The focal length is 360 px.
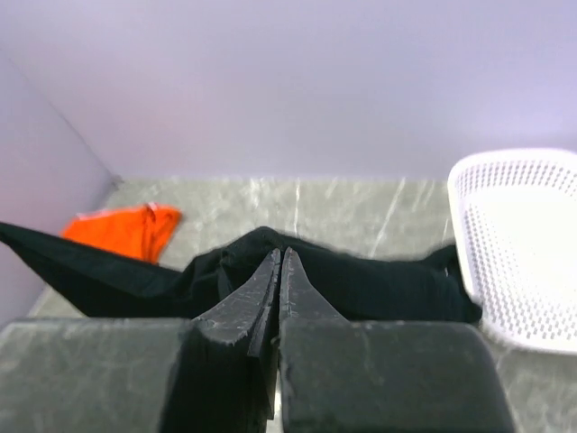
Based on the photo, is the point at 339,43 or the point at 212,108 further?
the point at 212,108

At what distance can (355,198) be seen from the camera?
2.565 ft

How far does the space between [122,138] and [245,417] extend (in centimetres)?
97.0

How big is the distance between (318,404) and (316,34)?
0.64m

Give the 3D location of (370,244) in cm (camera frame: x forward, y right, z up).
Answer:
(70.2, 14.7, -5.9)

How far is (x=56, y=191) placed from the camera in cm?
88.5

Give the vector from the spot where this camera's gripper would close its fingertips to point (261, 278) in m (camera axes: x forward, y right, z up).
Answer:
(-0.041, -0.005, -0.001)

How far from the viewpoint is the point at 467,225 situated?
67.4 cm

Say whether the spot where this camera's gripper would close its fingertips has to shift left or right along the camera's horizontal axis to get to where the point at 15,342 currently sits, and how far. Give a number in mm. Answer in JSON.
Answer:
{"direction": "left", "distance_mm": 21}

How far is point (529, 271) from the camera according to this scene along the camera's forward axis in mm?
592

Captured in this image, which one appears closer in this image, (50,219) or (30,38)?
(30,38)

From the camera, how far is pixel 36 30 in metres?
0.70

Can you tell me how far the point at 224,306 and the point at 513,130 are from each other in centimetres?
70.5

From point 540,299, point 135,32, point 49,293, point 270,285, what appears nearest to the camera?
point 270,285

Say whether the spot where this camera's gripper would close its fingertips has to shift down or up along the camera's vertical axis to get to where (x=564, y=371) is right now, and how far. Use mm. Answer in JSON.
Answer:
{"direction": "down", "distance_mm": 205}

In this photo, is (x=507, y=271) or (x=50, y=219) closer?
(x=507, y=271)

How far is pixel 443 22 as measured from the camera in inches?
20.60

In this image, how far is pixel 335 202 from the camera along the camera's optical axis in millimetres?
787

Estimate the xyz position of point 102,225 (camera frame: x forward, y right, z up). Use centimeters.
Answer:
(82.4, -45.3, -2.3)

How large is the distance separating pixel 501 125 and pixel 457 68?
5.76 inches

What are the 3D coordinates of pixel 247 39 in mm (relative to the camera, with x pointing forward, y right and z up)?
(616, -85, 307)

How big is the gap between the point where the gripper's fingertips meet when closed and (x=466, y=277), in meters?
0.47

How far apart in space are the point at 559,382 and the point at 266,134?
0.66 metres

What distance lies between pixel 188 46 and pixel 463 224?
61.6 centimetres

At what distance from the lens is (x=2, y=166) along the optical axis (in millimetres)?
767

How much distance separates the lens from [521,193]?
0.68 m

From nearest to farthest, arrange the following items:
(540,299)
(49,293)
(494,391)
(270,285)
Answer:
(494,391)
(270,285)
(540,299)
(49,293)
